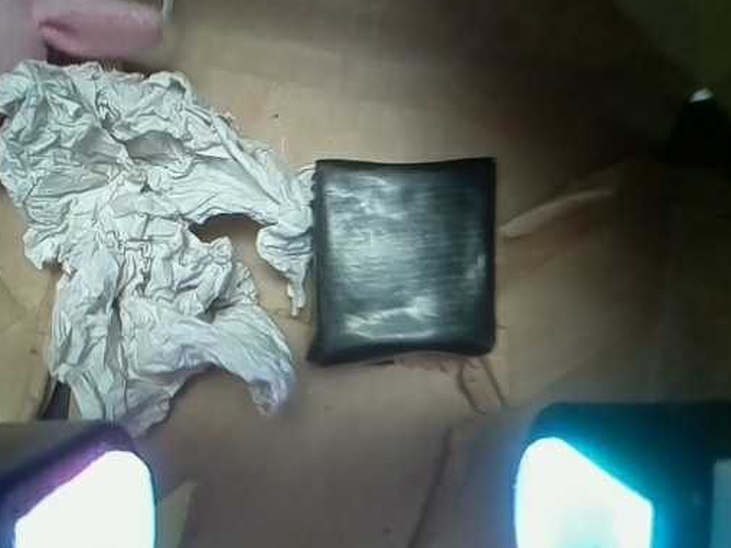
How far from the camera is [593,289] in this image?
13.3cm

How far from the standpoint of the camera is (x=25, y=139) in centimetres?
8.9

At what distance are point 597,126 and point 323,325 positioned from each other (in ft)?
0.30

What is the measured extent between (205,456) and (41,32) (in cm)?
10.8

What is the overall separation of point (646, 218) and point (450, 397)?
0.234 ft

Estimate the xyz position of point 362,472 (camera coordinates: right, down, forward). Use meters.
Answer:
(0.000, 0.052, 0.124)

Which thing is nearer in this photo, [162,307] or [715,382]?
[162,307]

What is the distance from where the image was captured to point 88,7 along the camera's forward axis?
0.309 ft

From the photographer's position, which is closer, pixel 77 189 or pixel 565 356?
pixel 77 189

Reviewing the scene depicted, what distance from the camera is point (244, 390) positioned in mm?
120

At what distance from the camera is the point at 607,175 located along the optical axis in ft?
0.43

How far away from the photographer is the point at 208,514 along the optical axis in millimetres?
117

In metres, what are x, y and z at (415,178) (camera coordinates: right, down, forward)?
(0.011, -0.021, 0.108)

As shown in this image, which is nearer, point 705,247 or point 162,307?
point 162,307

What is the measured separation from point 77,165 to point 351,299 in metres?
0.07

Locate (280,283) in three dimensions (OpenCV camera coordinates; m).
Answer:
(-0.021, 0.002, 0.120)

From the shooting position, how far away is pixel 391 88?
126 millimetres

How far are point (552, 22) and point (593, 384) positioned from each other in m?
0.09

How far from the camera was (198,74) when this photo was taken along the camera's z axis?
118 millimetres

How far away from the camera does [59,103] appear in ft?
0.30

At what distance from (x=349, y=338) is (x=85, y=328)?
5.4 cm
